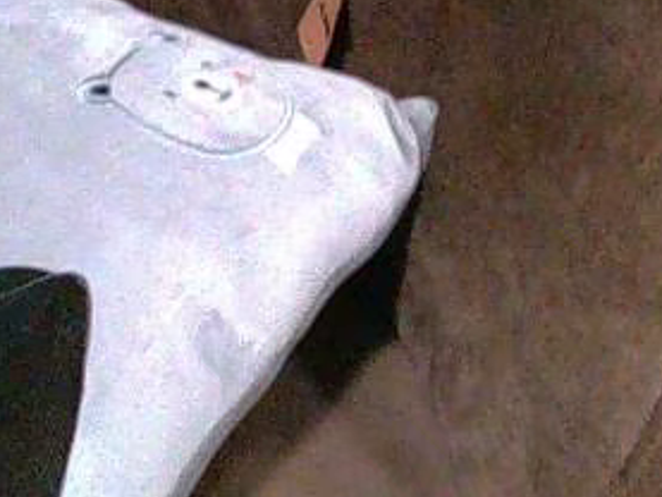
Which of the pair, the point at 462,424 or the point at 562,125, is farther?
the point at 462,424

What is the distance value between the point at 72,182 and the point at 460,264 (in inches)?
6.74

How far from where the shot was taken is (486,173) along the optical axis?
1.351 feet

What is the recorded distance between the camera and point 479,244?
42.1 centimetres

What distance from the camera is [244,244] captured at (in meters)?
0.390

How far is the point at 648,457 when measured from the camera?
36.3 cm

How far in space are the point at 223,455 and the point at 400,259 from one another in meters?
0.128

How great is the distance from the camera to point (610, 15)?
35.7 centimetres

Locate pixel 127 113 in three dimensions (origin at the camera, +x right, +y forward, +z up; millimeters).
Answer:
(-85, 405, 56)

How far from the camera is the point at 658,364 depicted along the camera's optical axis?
1.140 feet

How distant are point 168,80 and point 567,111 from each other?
169 millimetres

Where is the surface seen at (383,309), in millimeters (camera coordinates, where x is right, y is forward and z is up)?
(27, 523, -33)

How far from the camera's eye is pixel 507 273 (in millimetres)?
403

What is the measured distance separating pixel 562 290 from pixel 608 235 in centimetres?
3.1

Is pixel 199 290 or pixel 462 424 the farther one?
pixel 462 424

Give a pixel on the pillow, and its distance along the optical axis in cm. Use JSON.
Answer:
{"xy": [48, 206], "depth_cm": 37.7}

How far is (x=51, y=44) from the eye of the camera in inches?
16.82
